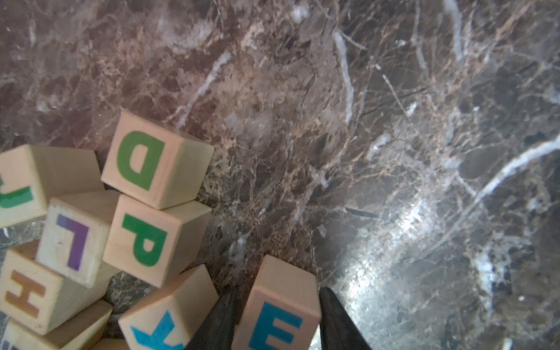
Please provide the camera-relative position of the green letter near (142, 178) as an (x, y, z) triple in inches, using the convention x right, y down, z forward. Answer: -2.2, 0.0, 3.2
